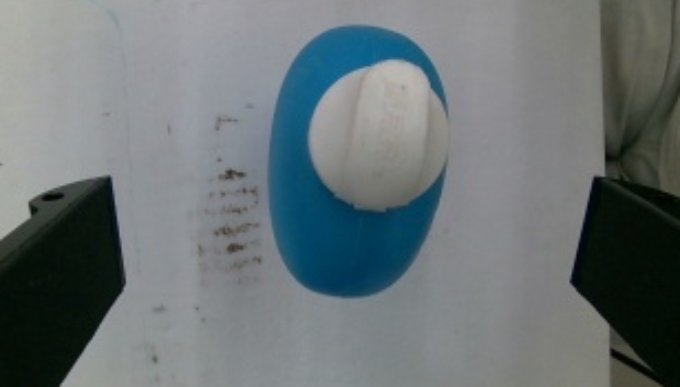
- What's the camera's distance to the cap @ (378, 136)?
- 10.2 cm.
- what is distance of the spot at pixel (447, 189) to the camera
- 30.9 cm.
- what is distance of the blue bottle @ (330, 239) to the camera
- 13.3 cm.
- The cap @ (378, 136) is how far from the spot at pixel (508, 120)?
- 23.4 cm.
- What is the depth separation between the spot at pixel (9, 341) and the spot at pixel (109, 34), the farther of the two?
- 21.9 cm.
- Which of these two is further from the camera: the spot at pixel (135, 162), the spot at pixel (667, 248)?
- The spot at pixel (135, 162).
